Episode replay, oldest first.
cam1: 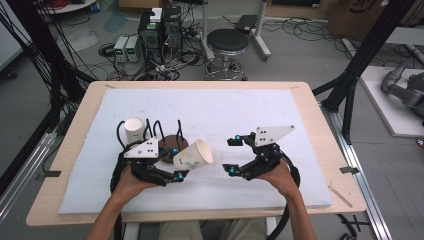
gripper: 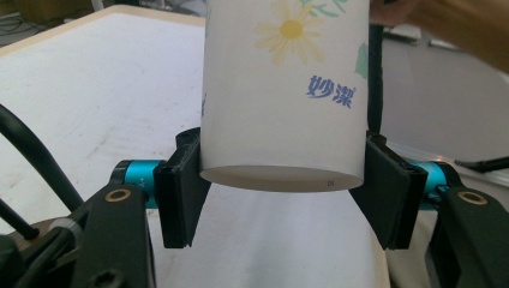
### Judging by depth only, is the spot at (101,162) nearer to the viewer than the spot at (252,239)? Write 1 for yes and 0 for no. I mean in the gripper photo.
0

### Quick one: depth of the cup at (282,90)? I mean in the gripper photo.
The distance from the camera to the cup at (282,90) is 6.2 centimetres.

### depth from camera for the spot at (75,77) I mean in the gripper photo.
The depth of the spot at (75,77) is 34.4 centimetres.

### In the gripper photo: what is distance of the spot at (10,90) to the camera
The z-distance from the camera to the spot at (10,90) is 30.9 centimetres.

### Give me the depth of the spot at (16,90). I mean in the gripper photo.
The camera sees the spot at (16,90) at a depth of 31.1 centimetres.

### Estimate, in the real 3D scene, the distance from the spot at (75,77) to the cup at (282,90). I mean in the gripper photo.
The Euclidean distance from the spot at (75,77) to the cup at (282,90) measures 38.1 centimetres.

